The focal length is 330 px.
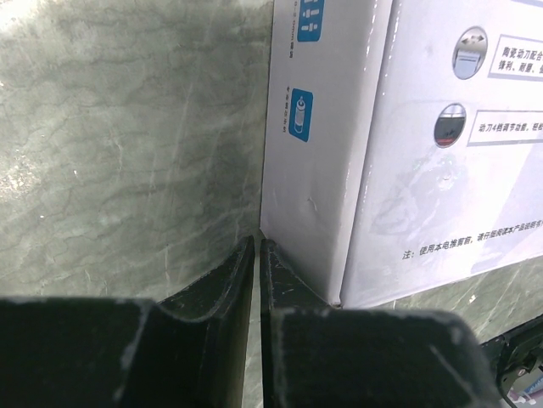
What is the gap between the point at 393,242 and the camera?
0.358ft

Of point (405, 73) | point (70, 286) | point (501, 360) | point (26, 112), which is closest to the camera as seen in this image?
point (501, 360)

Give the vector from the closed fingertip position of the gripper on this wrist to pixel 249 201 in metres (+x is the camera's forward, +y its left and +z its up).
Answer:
(0.004, 0.004, 0.020)

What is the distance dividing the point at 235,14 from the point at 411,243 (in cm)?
10.3

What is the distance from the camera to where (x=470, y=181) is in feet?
0.374

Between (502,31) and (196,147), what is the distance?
0.350 ft

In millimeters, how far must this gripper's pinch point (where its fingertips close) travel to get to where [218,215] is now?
22

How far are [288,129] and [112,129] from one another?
63 millimetres

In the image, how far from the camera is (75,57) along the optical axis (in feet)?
0.346

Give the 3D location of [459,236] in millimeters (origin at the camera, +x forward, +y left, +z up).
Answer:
(125, -72, -12)

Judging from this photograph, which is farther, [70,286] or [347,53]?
[70,286]

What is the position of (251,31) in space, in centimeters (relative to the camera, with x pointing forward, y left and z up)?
(12.4, 0.7, 6.6)

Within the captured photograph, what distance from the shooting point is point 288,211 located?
128 mm

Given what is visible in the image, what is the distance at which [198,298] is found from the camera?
0.262 feet

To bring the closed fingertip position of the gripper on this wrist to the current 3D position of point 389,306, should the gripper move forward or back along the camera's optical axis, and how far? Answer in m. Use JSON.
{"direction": "forward", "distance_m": 0.084}

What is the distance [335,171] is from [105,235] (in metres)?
0.095

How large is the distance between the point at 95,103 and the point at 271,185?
0.072 metres

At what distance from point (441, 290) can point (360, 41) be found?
9.10 inches

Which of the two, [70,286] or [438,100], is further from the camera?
[70,286]

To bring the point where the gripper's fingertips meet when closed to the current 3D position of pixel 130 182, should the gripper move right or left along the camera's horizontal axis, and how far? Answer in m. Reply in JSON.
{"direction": "left", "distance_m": 0.048}

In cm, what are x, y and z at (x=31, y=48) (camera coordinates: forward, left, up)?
(10.0, 7.3, 4.8)

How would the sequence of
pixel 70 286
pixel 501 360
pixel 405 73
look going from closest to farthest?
pixel 501 360 < pixel 405 73 < pixel 70 286

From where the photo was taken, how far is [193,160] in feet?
0.442

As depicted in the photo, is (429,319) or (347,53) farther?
(347,53)

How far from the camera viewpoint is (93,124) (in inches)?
4.53

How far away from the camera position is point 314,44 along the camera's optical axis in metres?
0.099

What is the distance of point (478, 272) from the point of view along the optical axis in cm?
14.3
